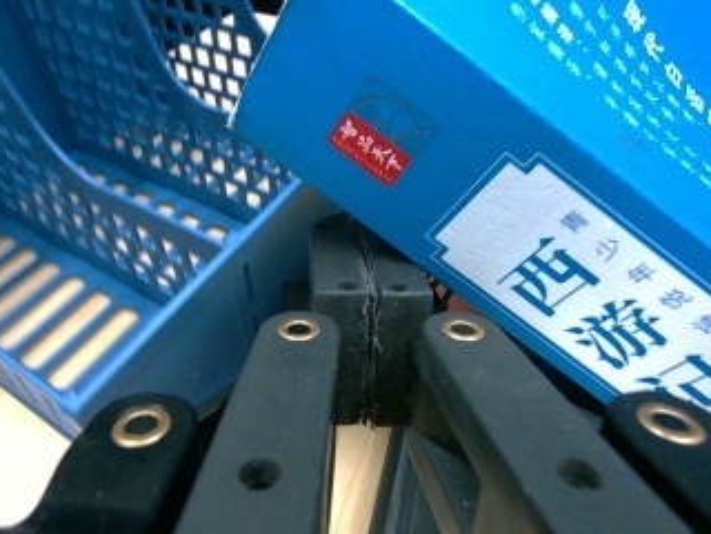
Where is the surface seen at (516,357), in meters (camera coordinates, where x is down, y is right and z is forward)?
(0.013, 0.023, 0.073)

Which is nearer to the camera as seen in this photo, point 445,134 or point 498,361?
point 498,361

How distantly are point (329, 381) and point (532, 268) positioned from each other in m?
0.057

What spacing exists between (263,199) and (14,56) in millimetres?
205

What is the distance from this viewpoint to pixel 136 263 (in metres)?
0.258

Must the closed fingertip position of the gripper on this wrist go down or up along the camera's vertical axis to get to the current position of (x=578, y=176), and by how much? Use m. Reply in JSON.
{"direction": "up", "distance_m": 0.018}

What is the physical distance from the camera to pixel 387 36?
8.5 cm

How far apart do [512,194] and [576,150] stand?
1.4 centimetres

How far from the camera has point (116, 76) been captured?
29.6 centimetres

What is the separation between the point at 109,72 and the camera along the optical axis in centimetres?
29.6

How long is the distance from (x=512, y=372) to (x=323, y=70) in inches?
2.54

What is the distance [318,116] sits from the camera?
0.099 m

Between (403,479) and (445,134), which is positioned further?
(403,479)

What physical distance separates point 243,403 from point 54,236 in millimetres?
299

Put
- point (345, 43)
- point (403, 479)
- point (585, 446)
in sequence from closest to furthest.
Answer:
1. point (585, 446)
2. point (345, 43)
3. point (403, 479)

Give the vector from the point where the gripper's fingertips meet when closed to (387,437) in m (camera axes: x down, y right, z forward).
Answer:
(0.081, 0.014, 0.126)

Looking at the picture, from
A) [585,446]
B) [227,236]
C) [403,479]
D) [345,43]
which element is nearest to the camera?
[585,446]

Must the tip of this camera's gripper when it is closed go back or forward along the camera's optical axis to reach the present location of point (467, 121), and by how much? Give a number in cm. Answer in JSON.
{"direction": "back", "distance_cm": 2.2}

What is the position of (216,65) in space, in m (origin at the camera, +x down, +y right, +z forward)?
(-0.151, -0.105, 0.354)

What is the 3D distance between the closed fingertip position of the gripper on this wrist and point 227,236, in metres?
0.228

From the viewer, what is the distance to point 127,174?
36.2cm

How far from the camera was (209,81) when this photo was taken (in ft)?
1.202

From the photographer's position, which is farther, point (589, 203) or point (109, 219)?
point (109, 219)

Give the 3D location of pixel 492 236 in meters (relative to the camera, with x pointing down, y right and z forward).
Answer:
(-0.006, 0.028, 0.103)

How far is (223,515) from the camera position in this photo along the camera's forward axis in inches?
1.80

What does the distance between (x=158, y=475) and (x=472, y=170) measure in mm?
75

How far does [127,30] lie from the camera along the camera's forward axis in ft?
0.860
